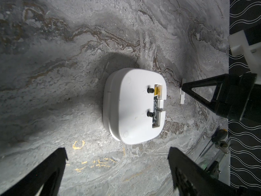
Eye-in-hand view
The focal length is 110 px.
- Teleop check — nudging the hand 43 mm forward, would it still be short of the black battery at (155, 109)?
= yep
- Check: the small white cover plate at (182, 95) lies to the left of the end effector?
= nope
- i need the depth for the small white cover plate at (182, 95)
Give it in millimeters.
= 264
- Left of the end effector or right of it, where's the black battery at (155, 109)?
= right
